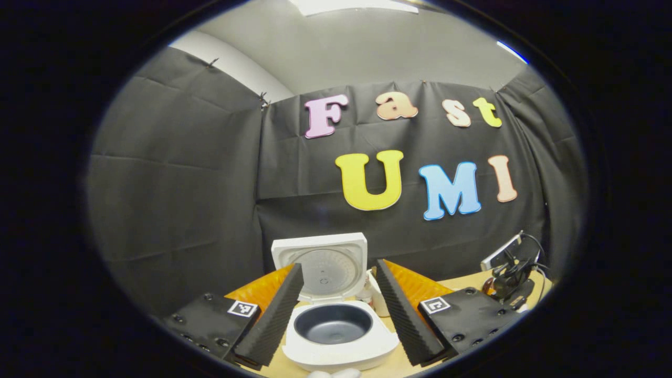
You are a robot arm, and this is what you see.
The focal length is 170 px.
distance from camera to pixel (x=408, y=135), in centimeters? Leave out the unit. 83.2
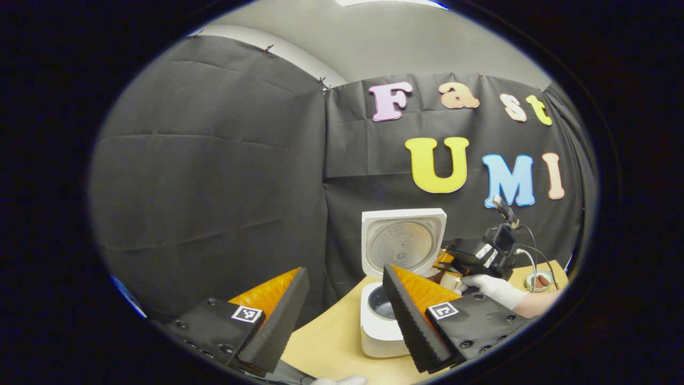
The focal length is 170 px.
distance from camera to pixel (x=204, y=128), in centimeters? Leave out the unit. 44.0
